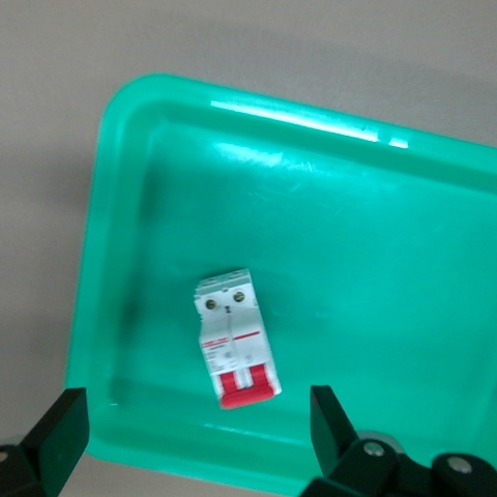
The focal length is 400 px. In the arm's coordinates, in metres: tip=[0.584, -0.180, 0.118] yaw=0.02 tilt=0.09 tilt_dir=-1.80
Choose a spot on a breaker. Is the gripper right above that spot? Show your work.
Breaker: at (235, 340)
Going straight down, the gripper lands at: (207, 331)
Error right in the image ≈ 0.015 m
Error up in the image ≈ -0.003 m
Image right, in the arm's axes = (cos(yaw), sin(yaw)) = (cos(0.02), sin(0.02)) = (1.000, 0.020)
Image up, in the arm's axes = (-sin(yaw), cos(yaw)) = (-0.020, 1.000)
Move = error right × image right + error up × image up = 0.015 × (1.000, 0.020) + (-0.003) × (-0.020, 1.000) = (0.015, -0.003) m
Target = tip + move = (0.584, -0.180) + (0.015, -0.003) = (0.599, -0.183) m
Length of the move = √(0.015² + (-0.003)²) = 0.015 m
Lined up (within 0.02 m)? 0.015 < 0.02, so yes
